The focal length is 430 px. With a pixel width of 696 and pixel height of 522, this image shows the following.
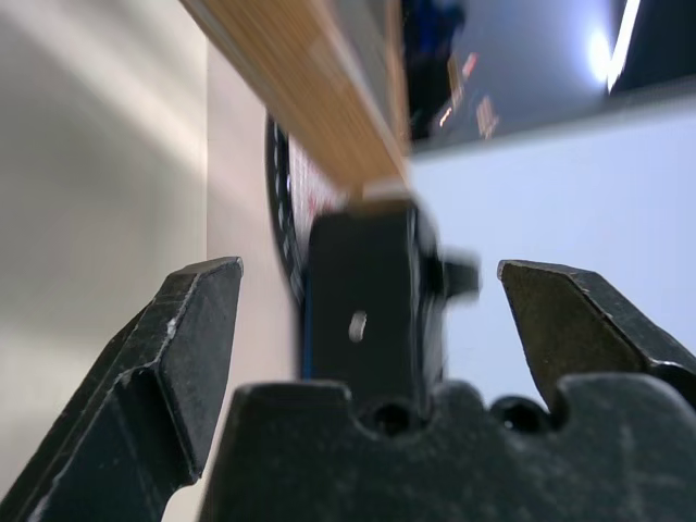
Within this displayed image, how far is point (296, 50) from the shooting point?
0.127 m

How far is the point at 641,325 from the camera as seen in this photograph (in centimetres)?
6.7

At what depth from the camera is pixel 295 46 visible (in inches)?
4.95

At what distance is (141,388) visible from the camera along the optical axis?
0.061 meters

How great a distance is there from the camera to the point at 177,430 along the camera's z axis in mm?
67

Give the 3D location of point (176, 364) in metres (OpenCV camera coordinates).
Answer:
(-0.026, 0.016, 0.067)

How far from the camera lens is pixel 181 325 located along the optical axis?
7.0 centimetres

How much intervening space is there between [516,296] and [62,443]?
8.9cm

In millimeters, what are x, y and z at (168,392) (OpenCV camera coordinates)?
(-26, 20, 64)

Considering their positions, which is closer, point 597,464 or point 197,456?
point 597,464

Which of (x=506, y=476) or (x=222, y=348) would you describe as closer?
(x=506, y=476)

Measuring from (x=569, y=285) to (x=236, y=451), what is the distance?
6.3 centimetres

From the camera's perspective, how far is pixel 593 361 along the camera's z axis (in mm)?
70

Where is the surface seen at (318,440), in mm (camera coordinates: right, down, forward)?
(-3, 21, 49)

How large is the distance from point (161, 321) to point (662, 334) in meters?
0.078

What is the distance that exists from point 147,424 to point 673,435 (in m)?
0.069

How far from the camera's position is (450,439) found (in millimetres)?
50

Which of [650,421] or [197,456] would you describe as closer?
[650,421]

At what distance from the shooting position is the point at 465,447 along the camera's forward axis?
0.048 meters

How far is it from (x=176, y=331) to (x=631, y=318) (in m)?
0.073
